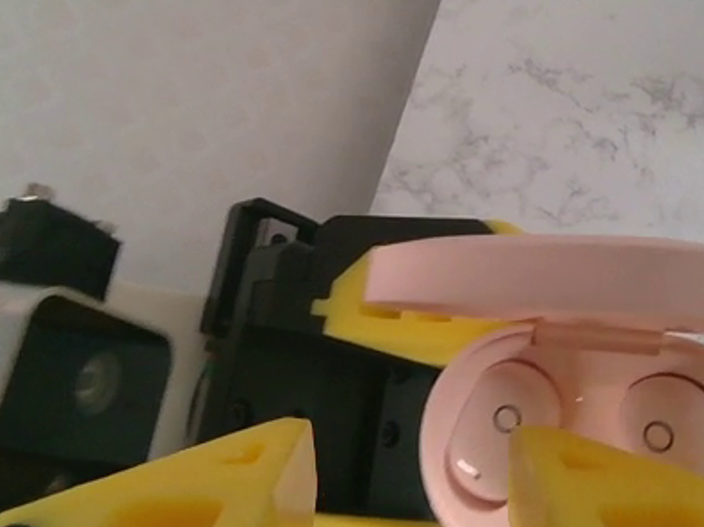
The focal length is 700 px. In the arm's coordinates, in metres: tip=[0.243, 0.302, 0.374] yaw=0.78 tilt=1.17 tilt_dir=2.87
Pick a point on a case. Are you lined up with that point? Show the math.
Case: pixel (631, 408)
Spot straight below the gripper: right of the picture
Gap right in the picture ≈ 0.013 m (as if seen from straight overhead; perspective puts the point's pixel left of the landing spot)
Gap up in the picture ≈ 0.006 m
Picture right, in the arm's axes = (cos(yaw), sin(yaw)) = (cos(0.78), sin(0.78)) = (0.711, 0.703)
Picture up, in the arm's axes = (-sin(yaw), cos(yaw)) = (-0.703, 0.711)
Move = gap right × picture right + gap up × picture up = 0.013 × (0.711, 0.703) + 0.006 × (-0.703, 0.711) = (0.005, 0.013) m
New position = tip + move = (0.243, 0.302) + (0.005, 0.013) = (0.248, 0.315) m
Length of the move = √(0.005² + 0.013²) = 0.014 m
Lined up (within 0.02 m)? 0.014 < 0.02, so yes
